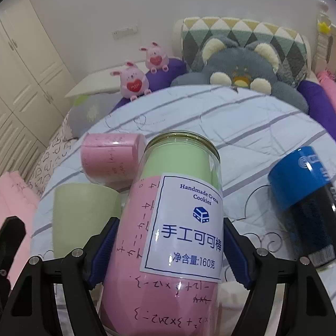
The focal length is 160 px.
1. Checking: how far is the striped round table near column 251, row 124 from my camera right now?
The camera is 213mm from the striped round table near column 251, row 124.
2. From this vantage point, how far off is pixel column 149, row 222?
Around 77mm.
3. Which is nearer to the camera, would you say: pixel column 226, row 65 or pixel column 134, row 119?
It looks like pixel column 134, row 119 is nearer.
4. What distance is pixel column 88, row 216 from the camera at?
The depth is 123mm.
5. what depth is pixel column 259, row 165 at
About 177mm.
